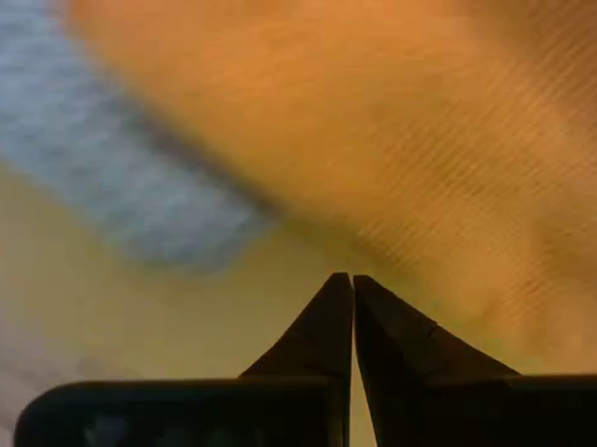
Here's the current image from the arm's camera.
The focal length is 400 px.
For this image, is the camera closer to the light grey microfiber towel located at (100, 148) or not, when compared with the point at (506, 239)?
No
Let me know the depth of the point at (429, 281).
14.0 centimetres
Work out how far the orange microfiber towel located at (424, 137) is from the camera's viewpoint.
11.7 centimetres
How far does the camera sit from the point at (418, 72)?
10.9 centimetres
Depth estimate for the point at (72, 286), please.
18.4 centimetres
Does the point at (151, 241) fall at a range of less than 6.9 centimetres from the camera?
No
